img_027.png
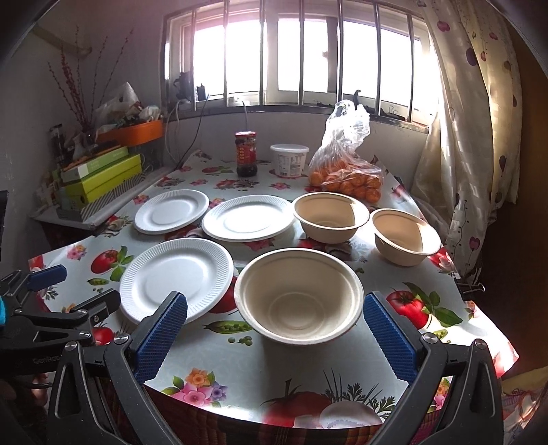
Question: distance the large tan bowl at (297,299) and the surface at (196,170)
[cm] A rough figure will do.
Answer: Approx. 64 centimeters

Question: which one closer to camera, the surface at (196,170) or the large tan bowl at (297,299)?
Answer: The large tan bowl at (297,299)

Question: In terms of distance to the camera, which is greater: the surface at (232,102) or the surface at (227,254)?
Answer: The surface at (232,102)

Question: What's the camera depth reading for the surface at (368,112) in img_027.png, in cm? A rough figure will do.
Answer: Approx. 63 centimeters

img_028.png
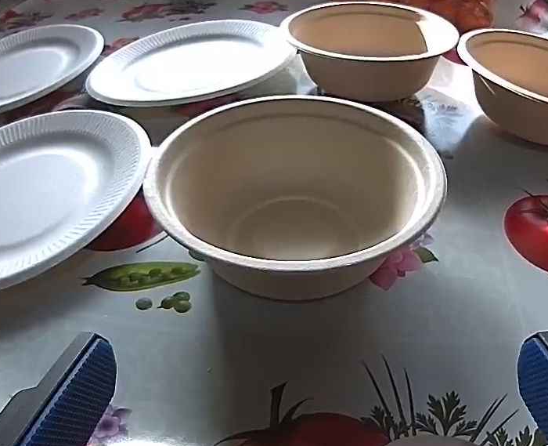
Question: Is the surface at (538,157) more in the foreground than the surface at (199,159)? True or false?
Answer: False

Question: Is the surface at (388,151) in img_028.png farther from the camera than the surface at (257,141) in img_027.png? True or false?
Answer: False

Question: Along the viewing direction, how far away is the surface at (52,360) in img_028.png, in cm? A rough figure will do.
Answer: Approx. 19 centimeters

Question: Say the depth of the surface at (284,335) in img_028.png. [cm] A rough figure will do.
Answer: Approx. 20 centimeters

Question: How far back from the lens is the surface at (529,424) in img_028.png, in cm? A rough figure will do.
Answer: Approx. 15 centimeters

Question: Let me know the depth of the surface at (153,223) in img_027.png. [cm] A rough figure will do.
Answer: Approx. 39 centimeters

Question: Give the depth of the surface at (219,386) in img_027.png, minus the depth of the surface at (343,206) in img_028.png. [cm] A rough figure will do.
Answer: -10 centimeters

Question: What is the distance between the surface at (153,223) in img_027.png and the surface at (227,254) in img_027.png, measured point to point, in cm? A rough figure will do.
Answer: Approx. 21 centimeters

